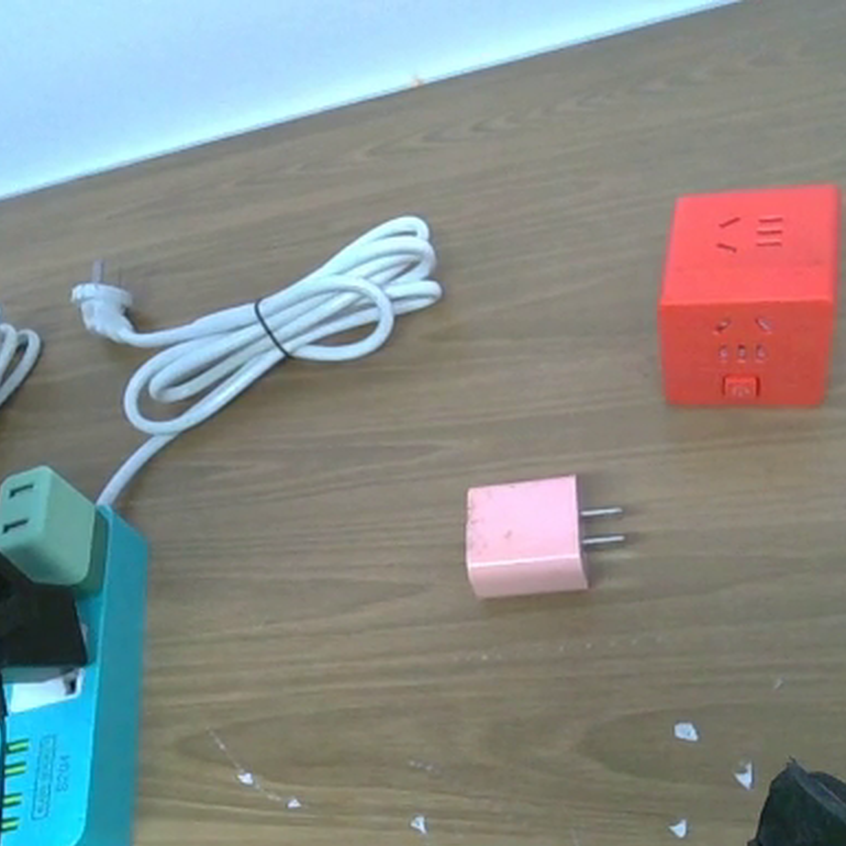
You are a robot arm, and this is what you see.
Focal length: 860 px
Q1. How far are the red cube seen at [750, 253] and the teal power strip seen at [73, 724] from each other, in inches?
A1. About 12.2 in.

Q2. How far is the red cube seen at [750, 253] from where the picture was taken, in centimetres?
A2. About 30.9 cm.

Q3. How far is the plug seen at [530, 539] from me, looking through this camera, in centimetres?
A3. About 31.5 cm.

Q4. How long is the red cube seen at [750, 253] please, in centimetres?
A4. About 7.9 cm.

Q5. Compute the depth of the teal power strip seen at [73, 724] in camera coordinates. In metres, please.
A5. About 0.335 m.

